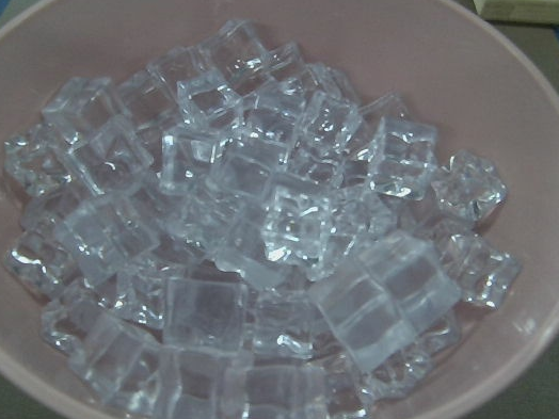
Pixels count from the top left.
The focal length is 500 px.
which is deeper the surface at (123, 170) or the surface at (390, 396)
Answer:
The surface at (123, 170)
which is deeper the surface at (95, 312) or the surface at (15, 2)
Answer:
The surface at (15, 2)
which is deeper the surface at (496, 279) or the surface at (317, 53)
Answer:
The surface at (317, 53)
Check whether the distance from the camera to the surface at (558, 207) is below 39 centimeters.
Answer:
Yes
I want to know how far the surface at (558, 207) is from the surface at (15, 2).
Answer:
Approximately 36.8 centimeters
